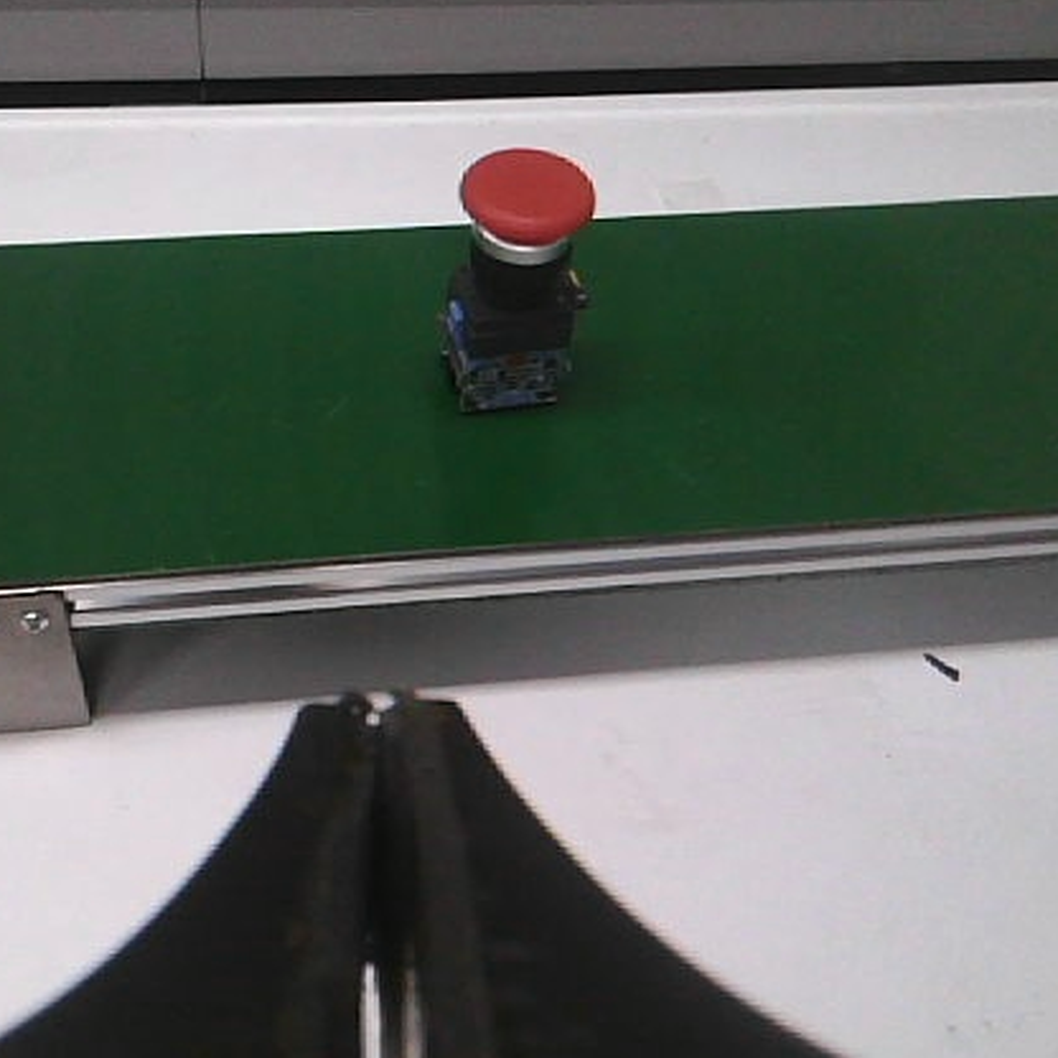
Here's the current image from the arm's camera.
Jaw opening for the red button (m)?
approx. 0.038 metres
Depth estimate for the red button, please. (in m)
approx. 0.354 metres
